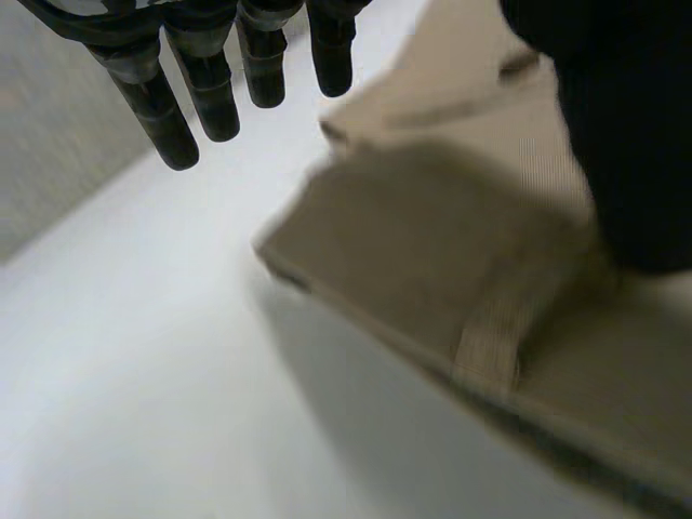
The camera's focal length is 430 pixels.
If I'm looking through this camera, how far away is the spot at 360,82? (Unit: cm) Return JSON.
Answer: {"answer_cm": 40.7}
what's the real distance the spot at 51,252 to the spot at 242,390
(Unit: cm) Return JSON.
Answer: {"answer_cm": 44.5}
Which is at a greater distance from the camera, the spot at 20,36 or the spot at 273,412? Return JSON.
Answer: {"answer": "spot at 20,36"}
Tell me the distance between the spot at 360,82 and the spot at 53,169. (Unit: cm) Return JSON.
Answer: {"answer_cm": 43.9}
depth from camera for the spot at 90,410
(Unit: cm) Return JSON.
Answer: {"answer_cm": 23.8}
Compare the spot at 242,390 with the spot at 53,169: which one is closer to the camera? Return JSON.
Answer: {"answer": "spot at 242,390"}
